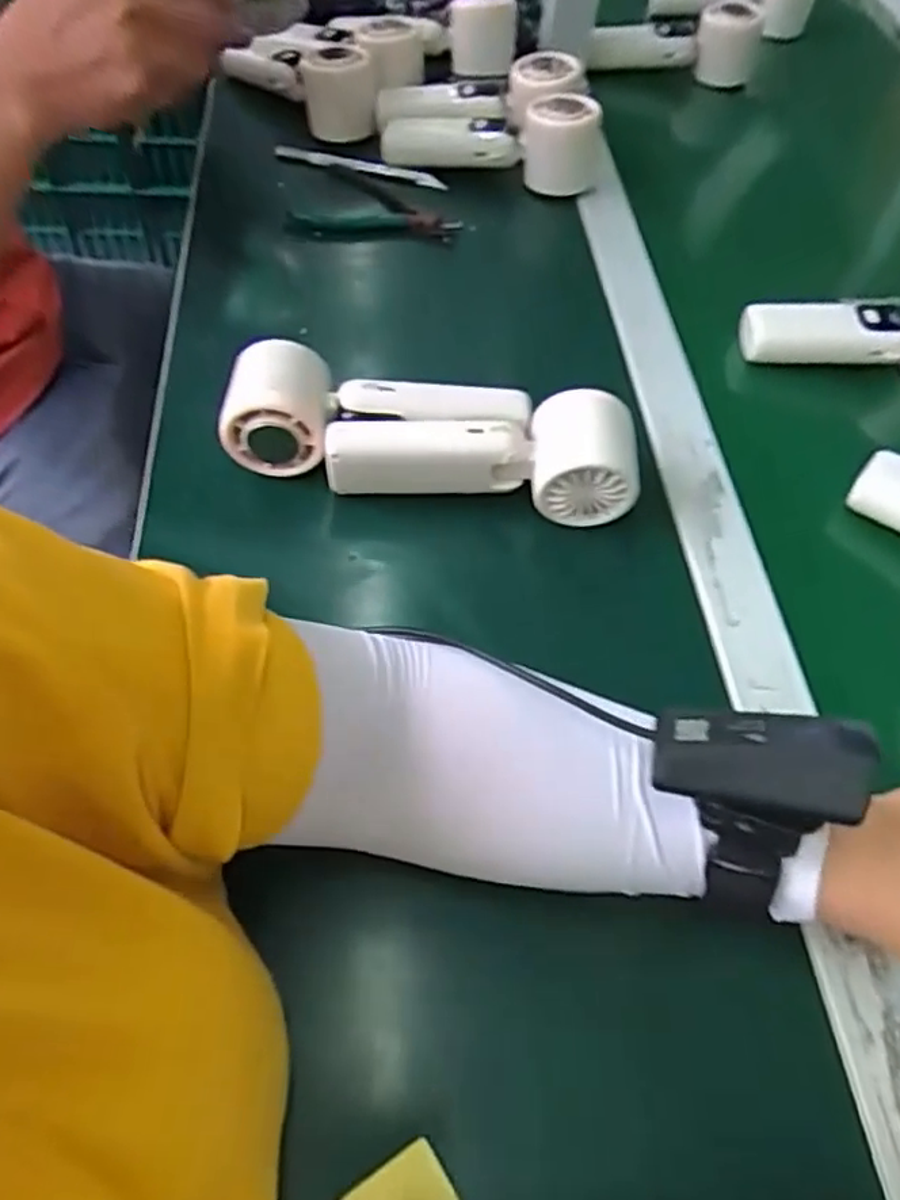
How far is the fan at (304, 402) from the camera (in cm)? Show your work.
Endpoints: (233, 365), (526, 430)
Physical size ≈ 16.9 cm
Size in the image = √((526 - 233)² + (430 - 365)²) = 300 px
Focal length ≈ 790 px
Depth = focal length × physical size / size in the image = 790 × 16.9 / 300 = 44.5 cm
